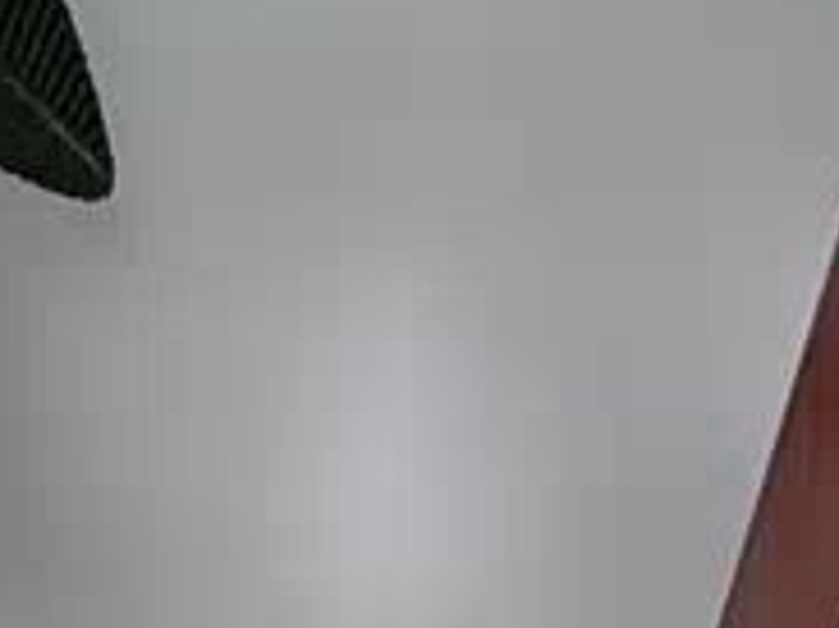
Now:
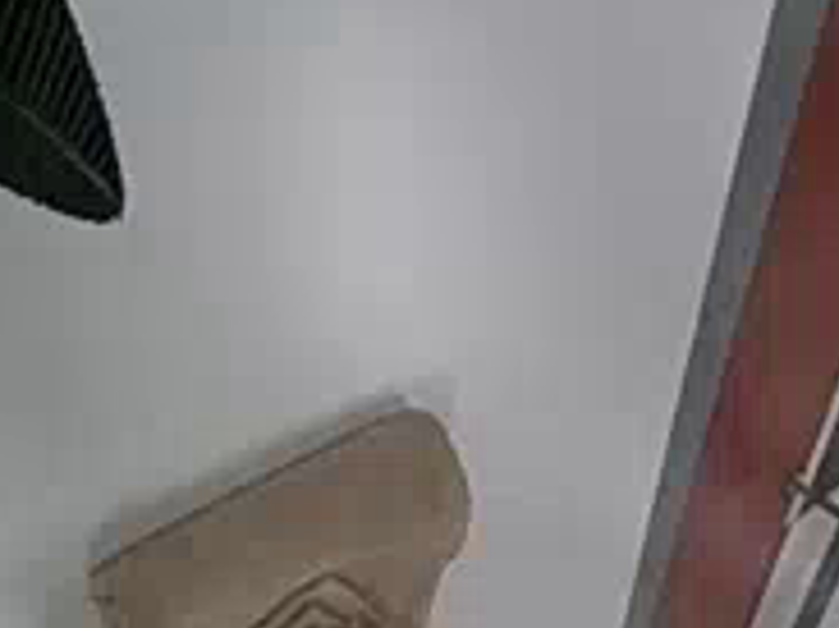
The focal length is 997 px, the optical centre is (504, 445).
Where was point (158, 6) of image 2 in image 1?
[162, 600]
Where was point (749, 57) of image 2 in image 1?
[737, 530]
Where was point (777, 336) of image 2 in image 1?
out of view
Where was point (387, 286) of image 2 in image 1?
out of view
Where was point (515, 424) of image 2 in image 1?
out of view
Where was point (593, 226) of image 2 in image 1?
out of view
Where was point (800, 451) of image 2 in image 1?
out of view
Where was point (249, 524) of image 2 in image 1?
out of view
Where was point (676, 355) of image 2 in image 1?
out of view
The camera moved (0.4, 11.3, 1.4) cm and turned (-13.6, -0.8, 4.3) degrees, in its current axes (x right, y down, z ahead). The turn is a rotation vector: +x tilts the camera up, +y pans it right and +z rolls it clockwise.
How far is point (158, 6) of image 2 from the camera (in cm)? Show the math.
In image 1: (162, 600)
Lens distortion: small
Without the rotation = (162, 600) rotated by (13.6, 0.8, -4.3) degrees = (185, 386)
Disparity in y = 386 - 6 = 380 px
Pixels from centre = 386 - 445 = -59 px
Depth = (focal length * move down - pixels from centre * move ahead) / disparity = (997 * 11.3 - (-59) * 1.4) / 380 = (11266.1 - (-82.6)) / 380 = 11348.7 / 380 = 29.9 cm
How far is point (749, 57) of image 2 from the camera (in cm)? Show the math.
In image 1: (737, 530)
Lens distortion: small
Without the rotation = (737, 530) rotated by (13.6, 0.8, -4.3) degrees = (751, 273)
Disparity in y = 273 - 57 = 216 px
Pixels from centre = 273 - 445 = -172 px
Depth = (focal length * move down - pixels from centre * move ahead) / disparity = (997 * 11.3 - (-172) * 1.4) / 216 = (11266.1 - (-240.8)) / 216 = 11506.9 / 216 = 53.3 cm
